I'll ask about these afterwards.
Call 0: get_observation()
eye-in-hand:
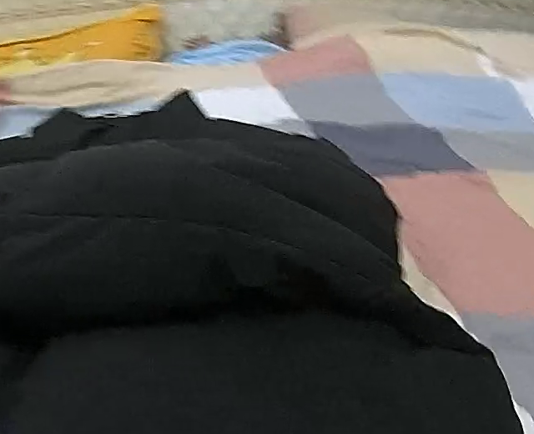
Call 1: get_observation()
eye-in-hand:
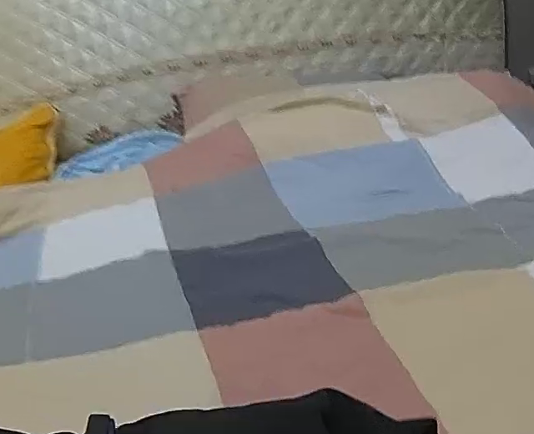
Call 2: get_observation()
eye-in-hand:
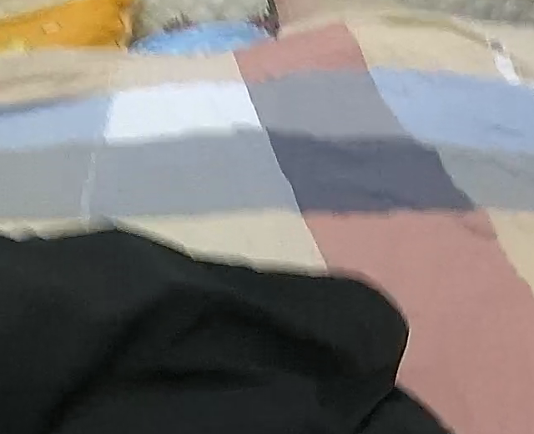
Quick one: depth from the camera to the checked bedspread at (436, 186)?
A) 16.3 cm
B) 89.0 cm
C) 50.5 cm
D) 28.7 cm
C
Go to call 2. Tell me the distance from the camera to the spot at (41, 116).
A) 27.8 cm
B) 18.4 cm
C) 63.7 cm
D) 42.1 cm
C
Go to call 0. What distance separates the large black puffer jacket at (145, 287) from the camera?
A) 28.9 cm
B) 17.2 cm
A
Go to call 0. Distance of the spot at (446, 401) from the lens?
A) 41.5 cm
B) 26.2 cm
B
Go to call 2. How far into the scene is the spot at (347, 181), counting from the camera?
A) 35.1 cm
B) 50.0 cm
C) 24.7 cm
B
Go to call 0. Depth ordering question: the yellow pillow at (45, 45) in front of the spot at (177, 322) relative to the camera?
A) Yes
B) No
B
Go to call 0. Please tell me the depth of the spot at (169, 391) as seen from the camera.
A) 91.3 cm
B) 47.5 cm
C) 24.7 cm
C
